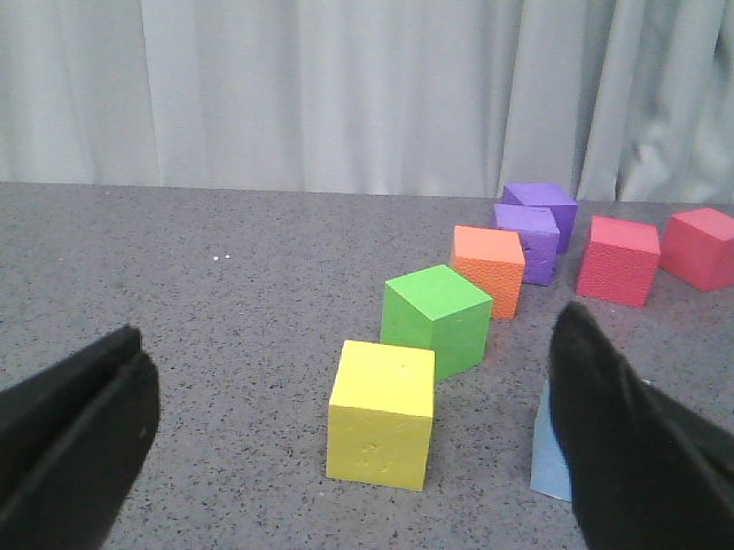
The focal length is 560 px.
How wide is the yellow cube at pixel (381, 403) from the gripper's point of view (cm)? 5.8 cm
